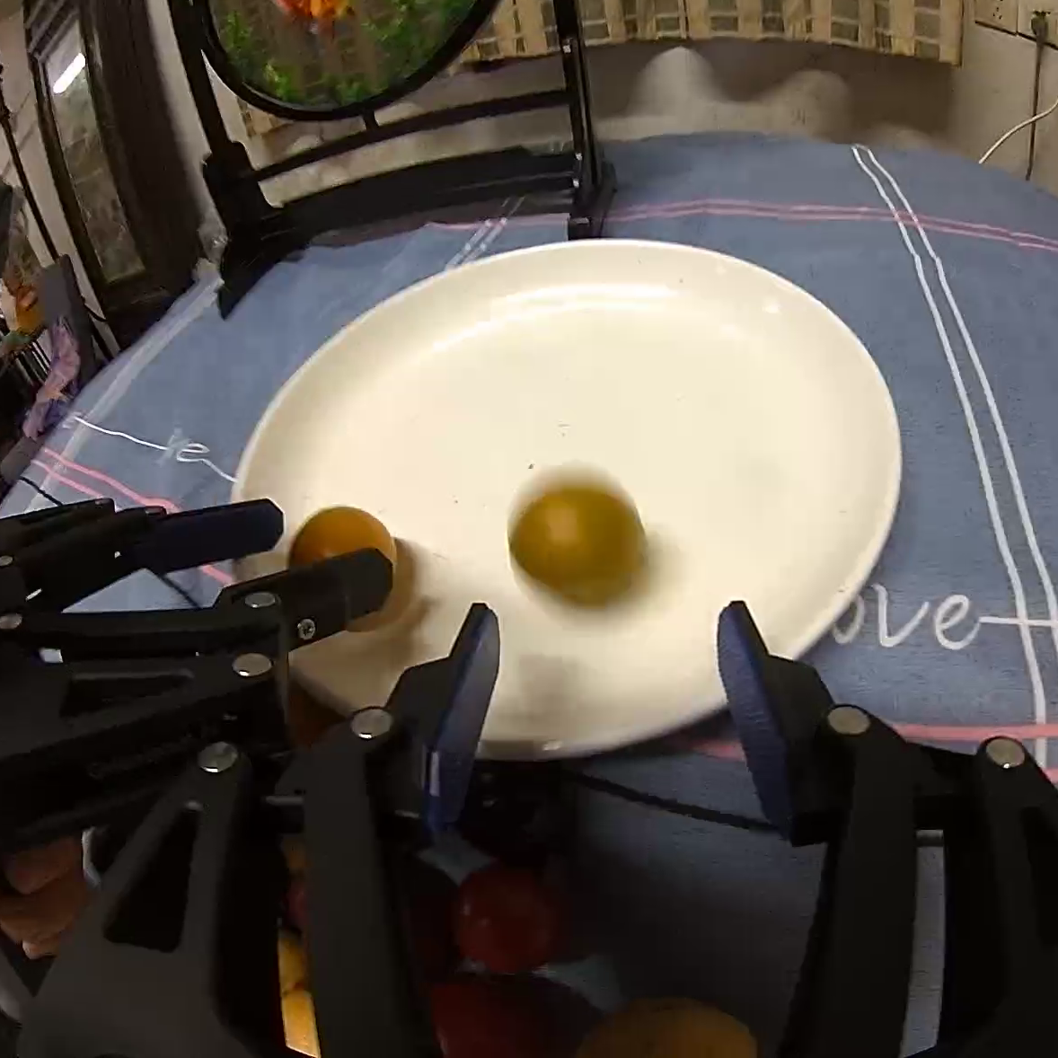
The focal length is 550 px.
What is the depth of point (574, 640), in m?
0.161
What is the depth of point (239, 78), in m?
0.295
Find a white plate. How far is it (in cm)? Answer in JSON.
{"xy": [665, 358], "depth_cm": 24.3}
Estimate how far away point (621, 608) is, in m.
0.167
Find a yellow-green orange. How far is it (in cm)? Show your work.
Pixel: (577, 558)
Opposite edges: (517, 511), (645, 571)
Apparent span = √((645 - 517)² + (571 - 511)²) = 141 px
Actual span ≈ 4.1 cm
Distance from the camera = focal length × actual span / apparent span = 550 × 4.1 / 141 = 16.0 cm
